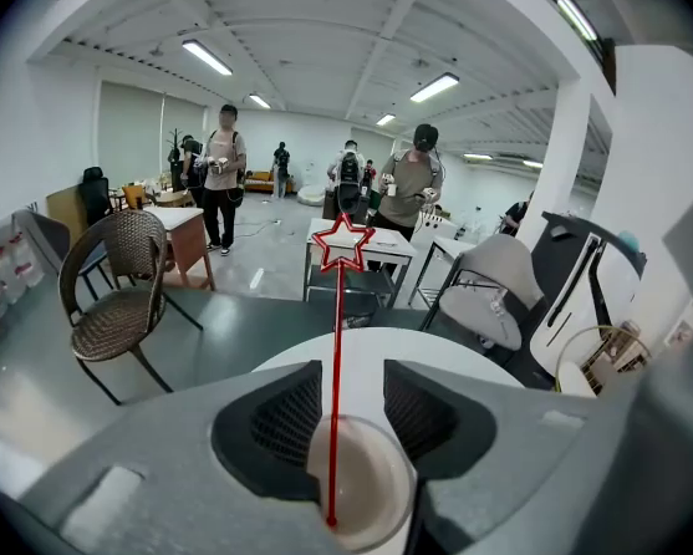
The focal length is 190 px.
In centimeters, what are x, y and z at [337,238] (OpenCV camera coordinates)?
(-5.5, -24.1, 113.4)

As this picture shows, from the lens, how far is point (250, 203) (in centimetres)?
420.4

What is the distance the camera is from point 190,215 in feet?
3.64

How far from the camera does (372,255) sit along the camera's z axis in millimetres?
1165

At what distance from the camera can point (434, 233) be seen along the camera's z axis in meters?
3.81

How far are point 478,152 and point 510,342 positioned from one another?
575.3 cm

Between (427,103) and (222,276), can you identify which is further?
(427,103)

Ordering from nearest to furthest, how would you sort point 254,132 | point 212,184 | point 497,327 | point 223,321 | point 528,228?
point 497,327, point 223,321, point 528,228, point 212,184, point 254,132

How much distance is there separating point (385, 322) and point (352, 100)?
4.52 meters

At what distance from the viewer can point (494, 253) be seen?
2.881ft

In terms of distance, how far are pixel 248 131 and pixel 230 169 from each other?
457.7 cm

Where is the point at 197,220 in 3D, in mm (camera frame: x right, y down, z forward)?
(-1134, -414, 1180)

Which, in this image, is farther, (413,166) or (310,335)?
(413,166)

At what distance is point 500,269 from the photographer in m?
0.87

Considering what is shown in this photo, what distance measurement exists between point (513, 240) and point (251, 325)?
5.259ft

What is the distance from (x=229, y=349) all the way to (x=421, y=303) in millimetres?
1821

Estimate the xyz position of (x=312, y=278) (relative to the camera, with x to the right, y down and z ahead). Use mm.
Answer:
(-246, 5, 1358)

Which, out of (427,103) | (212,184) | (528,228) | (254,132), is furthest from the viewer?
(254,132)

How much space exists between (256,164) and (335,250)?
5832mm

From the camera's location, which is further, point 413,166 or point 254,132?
point 254,132

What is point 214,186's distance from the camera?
1.76m

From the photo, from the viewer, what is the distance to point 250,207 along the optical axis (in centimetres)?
396.7

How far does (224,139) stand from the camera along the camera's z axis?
153.0 cm
